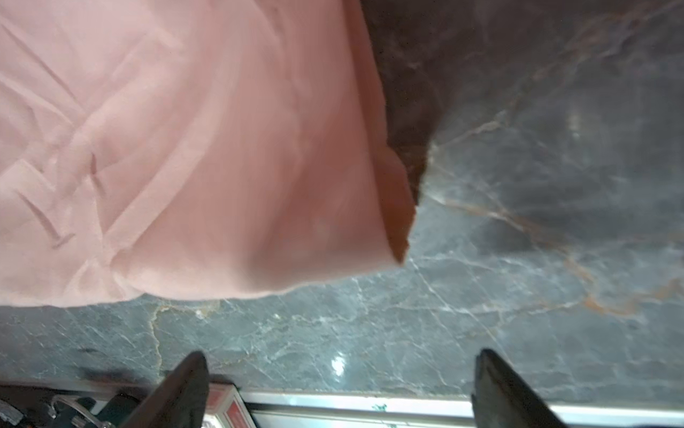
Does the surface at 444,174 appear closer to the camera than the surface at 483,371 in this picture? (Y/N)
N
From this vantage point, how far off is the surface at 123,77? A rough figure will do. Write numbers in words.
twelve centimetres
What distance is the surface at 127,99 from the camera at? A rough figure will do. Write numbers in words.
twelve centimetres
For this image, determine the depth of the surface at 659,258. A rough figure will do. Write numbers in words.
eleven centimetres
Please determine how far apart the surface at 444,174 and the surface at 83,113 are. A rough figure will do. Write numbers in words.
thirteen centimetres
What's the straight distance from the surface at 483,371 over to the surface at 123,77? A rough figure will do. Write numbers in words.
thirteen centimetres
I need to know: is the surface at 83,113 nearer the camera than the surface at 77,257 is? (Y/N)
Y
